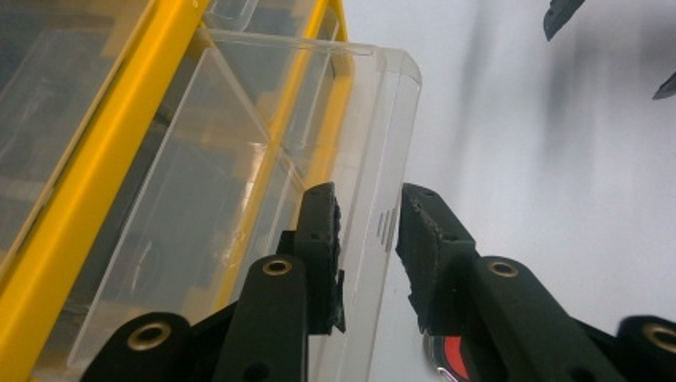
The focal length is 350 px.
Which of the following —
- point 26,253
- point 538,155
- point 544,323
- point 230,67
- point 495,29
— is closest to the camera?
point 544,323

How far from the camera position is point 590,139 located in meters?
0.30

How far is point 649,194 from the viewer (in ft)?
0.91

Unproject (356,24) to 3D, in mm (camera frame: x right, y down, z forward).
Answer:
(20, -183, 378)

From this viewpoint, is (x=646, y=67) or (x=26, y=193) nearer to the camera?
(x=26, y=193)

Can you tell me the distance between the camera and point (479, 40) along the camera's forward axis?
34.9cm

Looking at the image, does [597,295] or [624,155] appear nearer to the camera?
[597,295]

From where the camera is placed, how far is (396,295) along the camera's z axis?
11.00 inches

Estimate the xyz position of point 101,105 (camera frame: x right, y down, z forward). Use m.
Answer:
(-0.072, -0.026, 0.105)

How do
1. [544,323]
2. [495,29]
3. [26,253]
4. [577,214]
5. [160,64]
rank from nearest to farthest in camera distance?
1. [544,323]
2. [26,253]
3. [160,64]
4. [577,214]
5. [495,29]

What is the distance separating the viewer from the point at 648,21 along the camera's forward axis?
0.33m

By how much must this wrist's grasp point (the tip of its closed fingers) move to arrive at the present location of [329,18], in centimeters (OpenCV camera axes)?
(-1.6, -13.1, 13.3)

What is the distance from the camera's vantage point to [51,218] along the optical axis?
0.09m

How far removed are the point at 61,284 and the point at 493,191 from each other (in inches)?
11.49

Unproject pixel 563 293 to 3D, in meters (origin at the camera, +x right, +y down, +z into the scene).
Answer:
(0.172, 0.078, 0.263)

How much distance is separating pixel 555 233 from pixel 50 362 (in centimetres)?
31.3

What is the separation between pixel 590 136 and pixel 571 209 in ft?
0.24

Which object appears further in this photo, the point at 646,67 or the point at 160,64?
the point at 646,67

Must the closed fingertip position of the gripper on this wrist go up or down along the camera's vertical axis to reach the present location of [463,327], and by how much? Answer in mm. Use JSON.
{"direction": "down", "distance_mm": 23}

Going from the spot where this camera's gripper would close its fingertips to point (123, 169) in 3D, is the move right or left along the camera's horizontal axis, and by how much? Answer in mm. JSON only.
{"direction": "left", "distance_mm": 76}

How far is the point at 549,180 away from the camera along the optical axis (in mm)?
292

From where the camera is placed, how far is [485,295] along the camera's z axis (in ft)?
0.21

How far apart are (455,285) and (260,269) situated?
0.143 ft

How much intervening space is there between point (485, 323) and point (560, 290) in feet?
0.82

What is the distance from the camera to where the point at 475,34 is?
351 millimetres

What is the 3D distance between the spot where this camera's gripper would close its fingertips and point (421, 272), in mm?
32

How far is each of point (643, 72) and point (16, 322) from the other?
446 mm
